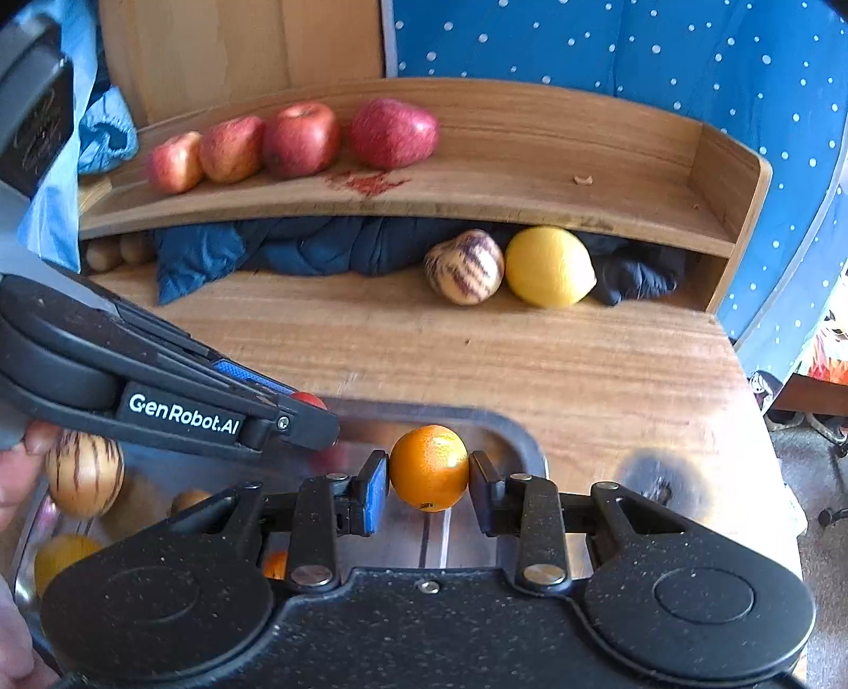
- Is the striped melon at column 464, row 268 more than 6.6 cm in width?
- no
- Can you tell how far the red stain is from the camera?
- Estimated at 26.3 cm.
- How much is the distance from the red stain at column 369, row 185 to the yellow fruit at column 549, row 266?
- I get 13.9 cm.
